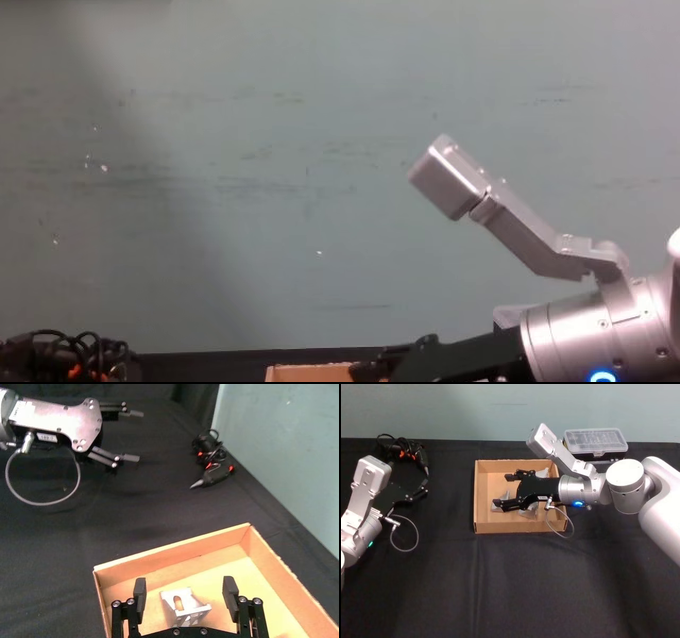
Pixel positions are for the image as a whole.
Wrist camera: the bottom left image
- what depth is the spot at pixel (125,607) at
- 0.134 m
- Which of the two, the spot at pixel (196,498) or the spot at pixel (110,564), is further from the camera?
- the spot at pixel (196,498)
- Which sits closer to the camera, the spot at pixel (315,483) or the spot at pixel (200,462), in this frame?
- the spot at pixel (200,462)
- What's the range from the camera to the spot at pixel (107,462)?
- 0.243 m
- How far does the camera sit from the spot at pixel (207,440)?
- 0.417 m
